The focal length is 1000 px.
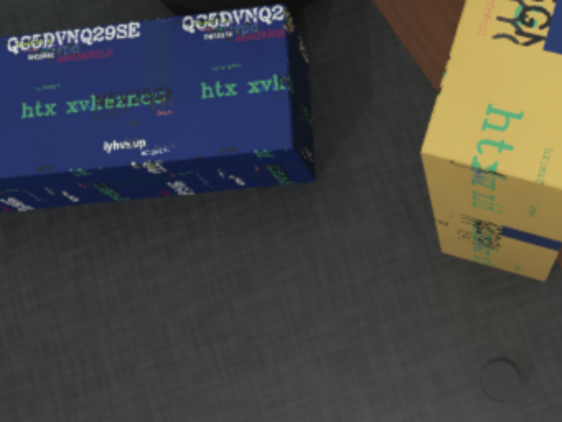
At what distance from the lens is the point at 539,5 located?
31.0 centimetres

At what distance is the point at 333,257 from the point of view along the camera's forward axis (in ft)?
1.651

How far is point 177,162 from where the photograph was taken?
463 mm

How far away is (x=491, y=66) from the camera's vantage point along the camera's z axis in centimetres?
30.9

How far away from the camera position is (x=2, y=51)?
1.599 ft

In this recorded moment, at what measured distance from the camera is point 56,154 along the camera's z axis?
47.1 cm

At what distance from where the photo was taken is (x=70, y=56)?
48.0 cm
